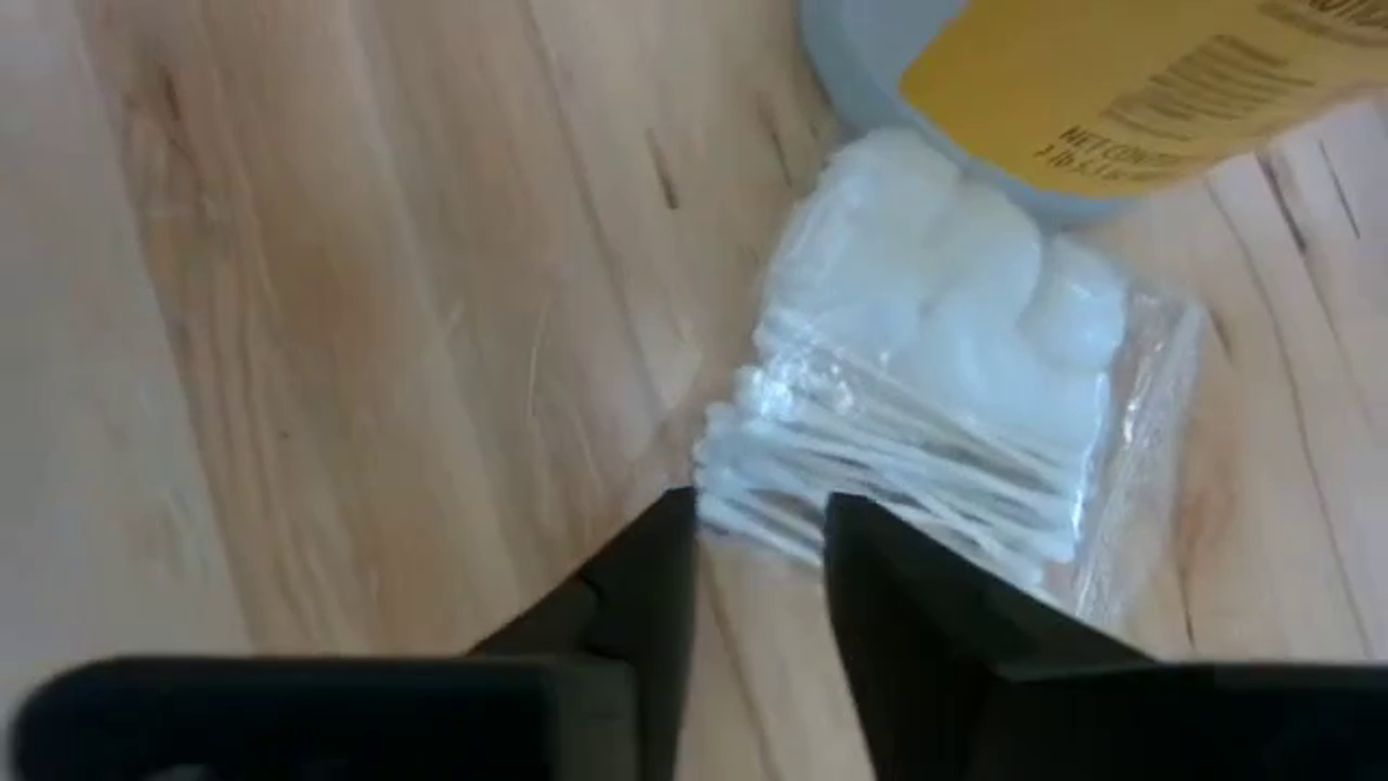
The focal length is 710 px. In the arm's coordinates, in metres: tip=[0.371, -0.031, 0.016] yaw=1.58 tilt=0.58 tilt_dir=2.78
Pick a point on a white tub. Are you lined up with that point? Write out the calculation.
White tub: at (1087, 87)
Going straight down, the gripper lands at: (721, 514)
Gap right in the image ≈ 0.050 m
Gap up in the image ≈ 0.069 m
Image right, in the arm's axes = (cos(yaw), sin(yaw)) = (cos(1.58), sin(1.58)) = (-0.009, 1.000)
Image up, in the arm's axes = (-sin(yaw), cos(yaw)) = (-1.000, -0.009)
Move = gap right · image right + gap up · image up = 0.050 · (-0.009, 1.000) + 0.069 · (-1.000, -0.009) = (-0.069, 0.049) m
Target = tip + move = (0.371, -0.031) + (-0.069, 0.049) = (0.302, 0.018) m
Length of the move = √((-0.069)² + 0.049²) = 0.085 m
Lined up (within 0.02 m)? 0.085 ≥ 0.02, so no
